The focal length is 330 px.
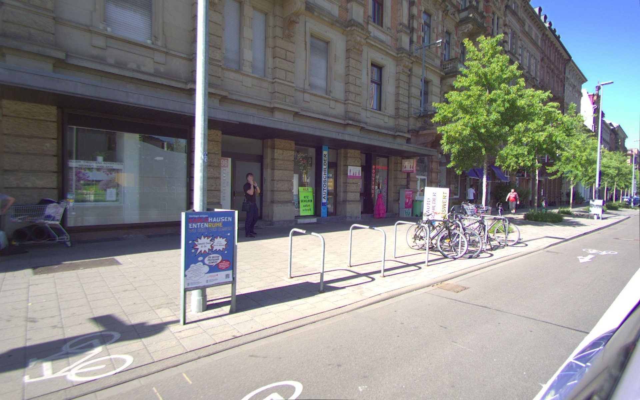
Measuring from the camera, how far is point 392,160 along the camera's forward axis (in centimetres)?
1748

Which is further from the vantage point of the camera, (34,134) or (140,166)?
(140,166)

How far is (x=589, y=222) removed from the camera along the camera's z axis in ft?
58.7

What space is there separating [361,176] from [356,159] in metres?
1.25

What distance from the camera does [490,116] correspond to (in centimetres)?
1229

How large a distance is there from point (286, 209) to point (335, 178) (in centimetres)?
349

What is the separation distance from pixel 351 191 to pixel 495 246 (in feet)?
22.2

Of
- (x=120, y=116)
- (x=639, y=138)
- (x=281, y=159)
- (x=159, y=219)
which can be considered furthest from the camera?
(x=639, y=138)

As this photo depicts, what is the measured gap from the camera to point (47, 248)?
7106 mm

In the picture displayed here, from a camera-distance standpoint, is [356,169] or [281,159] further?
[356,169]

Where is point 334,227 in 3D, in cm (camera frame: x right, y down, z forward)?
(66, 108, 1186)

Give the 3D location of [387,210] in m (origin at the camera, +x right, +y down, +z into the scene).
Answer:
(3.81, 0.72, 17.49)

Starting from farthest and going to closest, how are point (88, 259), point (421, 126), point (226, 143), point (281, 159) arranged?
1. point (421, 126)
2. point (281, 159)
3. point (226, 143)
4. point (88, 259)

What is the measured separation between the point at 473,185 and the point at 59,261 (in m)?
21.1

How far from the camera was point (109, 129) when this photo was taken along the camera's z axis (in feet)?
27.7

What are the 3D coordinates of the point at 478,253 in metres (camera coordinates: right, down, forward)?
(3.94, 1.34, 8.00)

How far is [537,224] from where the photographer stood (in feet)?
51.1

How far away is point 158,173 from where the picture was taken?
359 inches

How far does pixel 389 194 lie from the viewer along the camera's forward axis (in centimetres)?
1760

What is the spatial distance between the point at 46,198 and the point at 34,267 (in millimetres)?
2197

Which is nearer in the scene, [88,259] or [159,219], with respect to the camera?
[88,259]

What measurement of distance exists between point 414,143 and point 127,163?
555 inches

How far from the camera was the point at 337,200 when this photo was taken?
1505 cm
